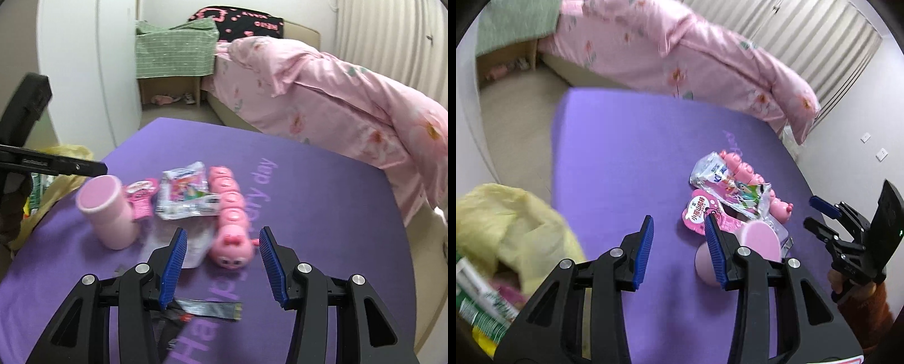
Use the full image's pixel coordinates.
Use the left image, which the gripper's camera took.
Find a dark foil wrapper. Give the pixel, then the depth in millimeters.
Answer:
(204,309), 138 millimeters

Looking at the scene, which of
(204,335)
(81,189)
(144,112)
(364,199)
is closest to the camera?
(204,335)

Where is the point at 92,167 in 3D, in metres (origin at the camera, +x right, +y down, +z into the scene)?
(-0.145, -0.016, 0.174)

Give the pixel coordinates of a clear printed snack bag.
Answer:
(186, 194)

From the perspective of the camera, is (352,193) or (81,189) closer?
(81,189)

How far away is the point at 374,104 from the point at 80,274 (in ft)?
2.000

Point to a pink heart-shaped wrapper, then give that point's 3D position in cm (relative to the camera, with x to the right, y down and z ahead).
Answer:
[141, 196], at (-9.8, 1.8, 21.2)

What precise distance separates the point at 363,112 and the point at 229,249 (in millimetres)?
463

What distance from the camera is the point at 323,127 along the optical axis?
48.5 cm

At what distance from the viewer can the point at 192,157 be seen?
30.3 cm

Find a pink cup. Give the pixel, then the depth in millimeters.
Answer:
[106, 209], 140 millimeters

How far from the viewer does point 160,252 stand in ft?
0.289

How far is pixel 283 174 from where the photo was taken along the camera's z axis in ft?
0.914

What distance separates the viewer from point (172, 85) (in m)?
1.796

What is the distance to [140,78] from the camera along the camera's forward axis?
1.367 m

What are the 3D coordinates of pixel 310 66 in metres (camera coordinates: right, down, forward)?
(0.288, -0.386, 0.497)

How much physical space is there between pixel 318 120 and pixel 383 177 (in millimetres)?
282

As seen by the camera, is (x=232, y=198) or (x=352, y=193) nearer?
(x=232, y=198)

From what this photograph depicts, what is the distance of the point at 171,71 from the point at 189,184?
1.600 m

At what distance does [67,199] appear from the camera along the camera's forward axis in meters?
0.220

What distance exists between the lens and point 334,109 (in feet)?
1.414

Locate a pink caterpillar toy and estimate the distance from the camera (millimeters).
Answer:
[232, 218], 184 millimeters

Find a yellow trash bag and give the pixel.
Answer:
(66, 187)
